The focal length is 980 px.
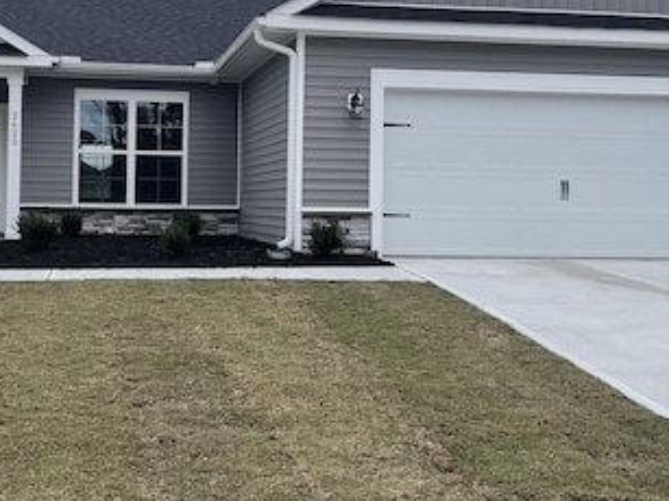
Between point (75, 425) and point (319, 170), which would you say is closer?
point (75, 425)

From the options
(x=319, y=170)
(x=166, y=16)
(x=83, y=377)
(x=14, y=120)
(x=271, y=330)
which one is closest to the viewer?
(x=83, y=377)

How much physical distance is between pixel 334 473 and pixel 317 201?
717 cm

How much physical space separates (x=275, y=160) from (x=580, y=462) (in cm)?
838

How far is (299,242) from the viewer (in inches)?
456

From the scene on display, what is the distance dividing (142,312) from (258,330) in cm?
106

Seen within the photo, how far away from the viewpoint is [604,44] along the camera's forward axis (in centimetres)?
1221

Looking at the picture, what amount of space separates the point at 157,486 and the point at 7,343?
2.87 metres

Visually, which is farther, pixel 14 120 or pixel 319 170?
pixel 14 120

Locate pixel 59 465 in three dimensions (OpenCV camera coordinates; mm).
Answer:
(-1285, 1000, 4588)

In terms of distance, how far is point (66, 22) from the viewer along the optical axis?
15.8 m

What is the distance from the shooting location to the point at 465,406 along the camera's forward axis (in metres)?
5.78

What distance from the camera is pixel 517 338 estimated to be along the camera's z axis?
7.44 meters

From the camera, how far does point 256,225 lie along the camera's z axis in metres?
14.4

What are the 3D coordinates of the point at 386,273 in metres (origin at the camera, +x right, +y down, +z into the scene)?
(0.53, 0.23, 10.24)

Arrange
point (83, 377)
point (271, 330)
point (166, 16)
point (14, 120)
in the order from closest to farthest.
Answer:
point (83, 377) → point (271, 330) → point (14, 120) → point (166, 16)

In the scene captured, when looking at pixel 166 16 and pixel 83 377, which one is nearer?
pixel 83 377

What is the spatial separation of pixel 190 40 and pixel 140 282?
7522mm

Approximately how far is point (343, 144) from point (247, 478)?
749cm

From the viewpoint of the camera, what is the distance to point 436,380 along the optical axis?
6.27 m

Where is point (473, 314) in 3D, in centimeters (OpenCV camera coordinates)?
(112, 51, 820)

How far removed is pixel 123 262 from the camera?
10729 millimetres

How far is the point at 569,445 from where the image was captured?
5.26 metres
